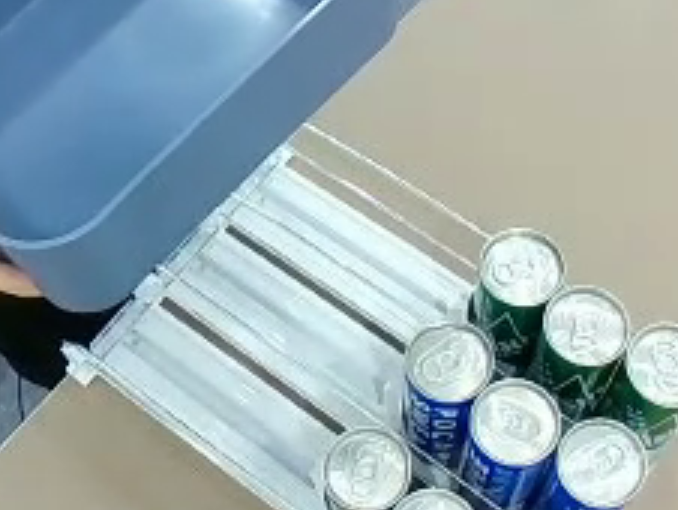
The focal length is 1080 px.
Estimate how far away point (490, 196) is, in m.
0.795
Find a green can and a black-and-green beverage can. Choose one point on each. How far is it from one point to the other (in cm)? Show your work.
Green can: at (523, 268), depth ~ 62.0 cm
Black-and-green beverage can: at (583, 334), depth ~ 59.8 cm
Difference across the image ~ 5.0 cm
Depth difference = 62.0 - 59.8 = 2.2 cm
Straight-line distance = sqrt(difference across the image**2 + depth difference**2) = sqrt(5.0**2 + 2.2**2) = 5.5 cm
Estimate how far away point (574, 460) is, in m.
0.570
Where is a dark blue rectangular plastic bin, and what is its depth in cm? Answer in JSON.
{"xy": [127, 19], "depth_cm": 61.0}
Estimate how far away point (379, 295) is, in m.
0.777
